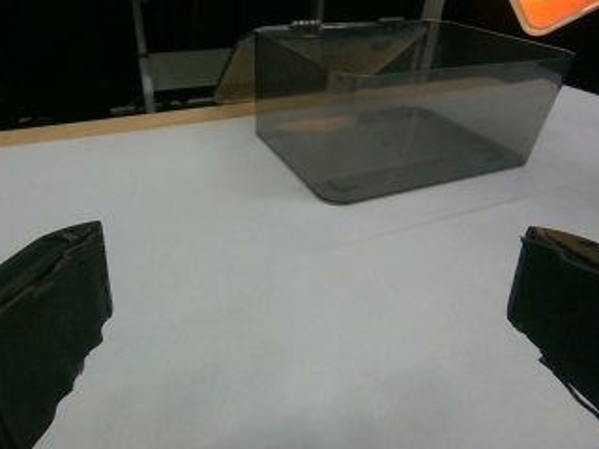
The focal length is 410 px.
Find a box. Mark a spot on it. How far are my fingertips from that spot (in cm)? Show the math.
Where the fingertips would meet: at (306, 251), depth ≈ 11.4 cm
Box: at (405, 105), depth ≈ 28.2 cm
Forward = object depth - fingertip depth = 28.2 - 11.4 = 16.8 cm
Right of the fingertips ≈ 8.3 cm
Down from the fingertips ≈ -9.0 cm
Distance = sqrt(forward^2 + right^2 + down^2) = sqrt(16.8^2 + 8.3^2 + (-9.0)^2) = 20.8 cm
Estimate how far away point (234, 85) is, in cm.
47.1
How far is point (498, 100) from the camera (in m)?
0.32
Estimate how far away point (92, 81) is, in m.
1.56
